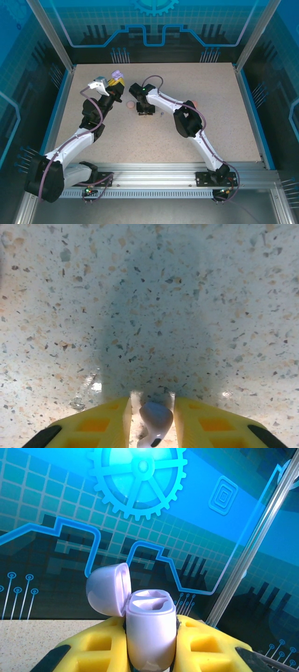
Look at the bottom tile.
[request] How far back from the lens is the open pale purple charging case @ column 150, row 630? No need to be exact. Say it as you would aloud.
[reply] Six centimetres
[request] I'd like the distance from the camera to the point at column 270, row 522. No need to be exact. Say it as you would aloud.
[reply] Seventy-seven centimetres
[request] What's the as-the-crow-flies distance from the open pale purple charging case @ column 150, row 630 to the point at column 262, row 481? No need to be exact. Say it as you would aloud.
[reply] Eighty-six centimetres
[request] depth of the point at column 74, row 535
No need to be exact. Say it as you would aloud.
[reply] Forty-seven centimetres
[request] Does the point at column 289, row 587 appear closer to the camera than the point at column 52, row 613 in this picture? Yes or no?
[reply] No
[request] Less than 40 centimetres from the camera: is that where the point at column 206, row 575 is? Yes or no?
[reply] No
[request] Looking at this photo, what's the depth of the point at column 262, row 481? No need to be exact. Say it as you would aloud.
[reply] Seventy-two centimetres
